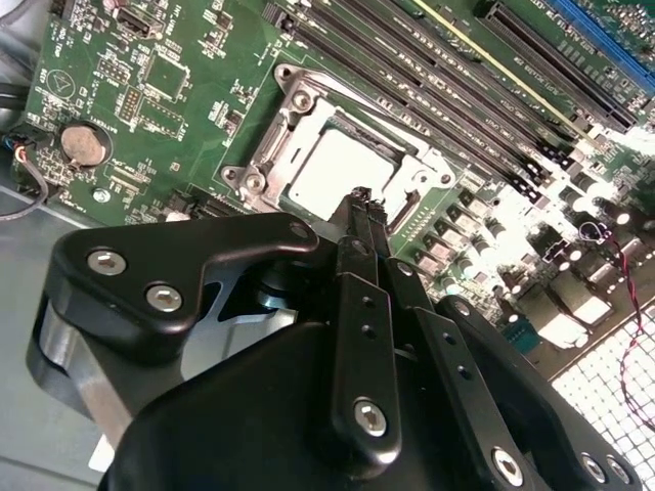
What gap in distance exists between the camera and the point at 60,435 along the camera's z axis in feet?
0.443

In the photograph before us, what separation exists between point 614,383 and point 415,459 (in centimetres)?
18.9

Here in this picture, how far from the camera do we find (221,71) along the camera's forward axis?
0.591ft

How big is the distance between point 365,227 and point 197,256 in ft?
0.228

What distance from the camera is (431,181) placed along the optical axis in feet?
0.667

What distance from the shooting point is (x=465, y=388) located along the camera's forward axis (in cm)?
7.8

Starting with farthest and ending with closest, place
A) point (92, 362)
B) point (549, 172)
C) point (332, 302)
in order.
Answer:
point (549, 172)
point (332, 302)
point (92, 362)

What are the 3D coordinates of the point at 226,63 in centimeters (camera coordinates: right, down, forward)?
(-4.4, -8.0, 17.9)

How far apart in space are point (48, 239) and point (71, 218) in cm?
2.1

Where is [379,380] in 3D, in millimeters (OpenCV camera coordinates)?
(9, 24, 72)

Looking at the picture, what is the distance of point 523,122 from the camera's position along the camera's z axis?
7.46 inches

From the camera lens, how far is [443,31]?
17.1 cm

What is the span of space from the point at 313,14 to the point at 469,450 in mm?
165

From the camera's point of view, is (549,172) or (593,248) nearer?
(549,172)

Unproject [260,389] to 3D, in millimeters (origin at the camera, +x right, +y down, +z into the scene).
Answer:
(-11, 25, 69)

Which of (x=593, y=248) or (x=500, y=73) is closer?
(x=500, y=73)

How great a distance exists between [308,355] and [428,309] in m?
0.042

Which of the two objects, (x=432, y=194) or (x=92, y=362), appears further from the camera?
(x=432, y=194)

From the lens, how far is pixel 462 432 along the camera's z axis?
6.8 centimetres

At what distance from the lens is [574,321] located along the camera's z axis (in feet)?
0.717

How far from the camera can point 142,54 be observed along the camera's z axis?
0.579ft

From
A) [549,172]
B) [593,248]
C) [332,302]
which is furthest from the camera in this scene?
[593,248]

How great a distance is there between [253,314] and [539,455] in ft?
0.238
